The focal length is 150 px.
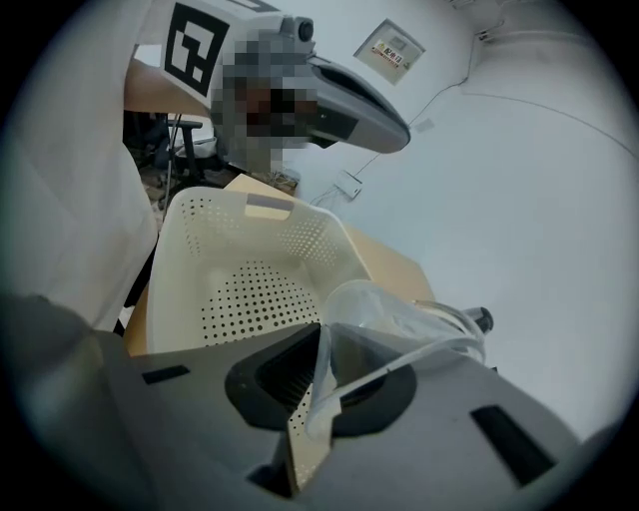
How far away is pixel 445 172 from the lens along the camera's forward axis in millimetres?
757

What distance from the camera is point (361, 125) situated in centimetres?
8.5

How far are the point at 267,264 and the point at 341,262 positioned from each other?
0.510 feet

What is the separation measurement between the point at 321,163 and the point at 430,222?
47.95 inches

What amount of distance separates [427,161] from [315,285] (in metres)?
1.25

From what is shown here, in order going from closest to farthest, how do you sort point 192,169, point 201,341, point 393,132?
point 393,132 < point 201,341 < point 192,169

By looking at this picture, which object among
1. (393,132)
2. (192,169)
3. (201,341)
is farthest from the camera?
(192,169)

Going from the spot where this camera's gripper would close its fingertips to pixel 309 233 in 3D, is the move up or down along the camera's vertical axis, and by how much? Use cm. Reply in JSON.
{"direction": "up", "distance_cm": 9.0}

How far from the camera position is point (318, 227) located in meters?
0.29

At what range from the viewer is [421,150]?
3.112ft

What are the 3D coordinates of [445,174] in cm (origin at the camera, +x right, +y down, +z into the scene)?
(83.1, -51.2, 75.5)

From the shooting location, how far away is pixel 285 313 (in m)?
0.27

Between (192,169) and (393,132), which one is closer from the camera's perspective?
(393,132)

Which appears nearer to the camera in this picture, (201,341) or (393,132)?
(393,132)

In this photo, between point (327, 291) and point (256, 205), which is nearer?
point (256, 205)

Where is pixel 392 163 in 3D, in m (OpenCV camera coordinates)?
(0.686, -0.831, 1.213)

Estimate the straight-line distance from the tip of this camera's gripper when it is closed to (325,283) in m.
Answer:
0.21

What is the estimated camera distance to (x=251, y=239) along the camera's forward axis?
25.7cm

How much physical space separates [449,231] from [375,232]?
0.56 meters

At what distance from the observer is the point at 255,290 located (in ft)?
0.87

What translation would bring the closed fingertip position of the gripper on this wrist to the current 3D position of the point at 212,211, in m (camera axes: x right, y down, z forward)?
(-0.148, -0.112, 0.080)

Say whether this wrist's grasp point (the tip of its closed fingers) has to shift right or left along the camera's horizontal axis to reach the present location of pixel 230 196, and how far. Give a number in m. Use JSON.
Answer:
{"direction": "left", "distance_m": 0.116}

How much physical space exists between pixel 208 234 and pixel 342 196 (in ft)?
5.58

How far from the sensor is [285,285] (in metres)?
0.30

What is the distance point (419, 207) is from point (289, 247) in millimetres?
973

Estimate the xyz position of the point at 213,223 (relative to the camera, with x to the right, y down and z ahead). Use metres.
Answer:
(-0.163, -0.044, 0.202)

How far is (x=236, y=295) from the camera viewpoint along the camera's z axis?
24.3 cm
